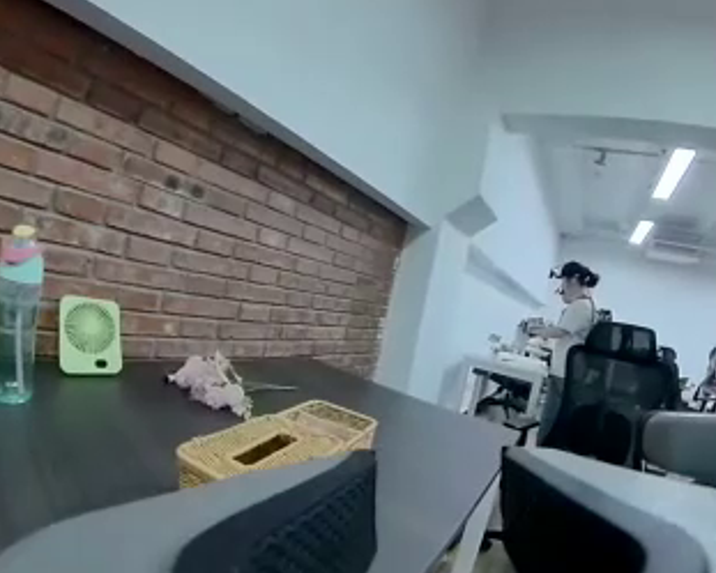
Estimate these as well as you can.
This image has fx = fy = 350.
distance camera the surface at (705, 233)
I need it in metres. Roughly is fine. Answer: The surface at (705, 233) sits about 3.44 metres away.
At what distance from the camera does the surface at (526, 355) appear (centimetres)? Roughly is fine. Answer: Looks like 241 centimetres.
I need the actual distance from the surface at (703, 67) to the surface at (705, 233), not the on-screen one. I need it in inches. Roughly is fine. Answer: ~166 inches
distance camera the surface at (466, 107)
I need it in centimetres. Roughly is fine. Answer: 163 centimetres, roughly.
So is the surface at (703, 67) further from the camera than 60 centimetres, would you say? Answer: Yep
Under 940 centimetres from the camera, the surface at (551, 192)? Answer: Yep
